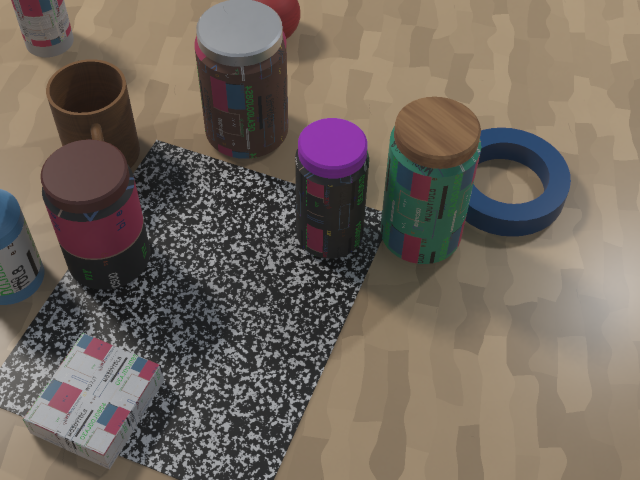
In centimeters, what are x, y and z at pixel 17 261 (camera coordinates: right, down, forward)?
(-25.3, 1.8, 78.3)

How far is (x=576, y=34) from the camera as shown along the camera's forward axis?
1.03m

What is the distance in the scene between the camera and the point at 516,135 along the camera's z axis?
911mm

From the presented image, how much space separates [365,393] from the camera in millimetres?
771

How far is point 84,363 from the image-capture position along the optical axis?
753 mm

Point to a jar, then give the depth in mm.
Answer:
(429,179), 746 mm

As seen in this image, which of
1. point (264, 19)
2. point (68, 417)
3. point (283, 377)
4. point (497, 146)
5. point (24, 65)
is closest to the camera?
point (68, 417)

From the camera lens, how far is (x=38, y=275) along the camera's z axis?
82.2cm

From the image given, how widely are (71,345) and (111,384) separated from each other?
73 mm

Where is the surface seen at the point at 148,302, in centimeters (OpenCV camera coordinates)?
(-15.0, 5.5, 82.0)

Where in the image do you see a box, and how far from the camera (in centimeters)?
[95,400], 73.3 centimeters

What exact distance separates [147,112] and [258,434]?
1.237 ft

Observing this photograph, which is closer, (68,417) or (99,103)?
(68,417)

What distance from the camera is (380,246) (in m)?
0.86

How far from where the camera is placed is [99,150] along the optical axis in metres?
0.76

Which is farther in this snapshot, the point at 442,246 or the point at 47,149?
the point at 47,149

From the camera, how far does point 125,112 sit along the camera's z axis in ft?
2.83

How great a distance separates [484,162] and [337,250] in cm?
19.2

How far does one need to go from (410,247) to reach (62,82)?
1.178ft
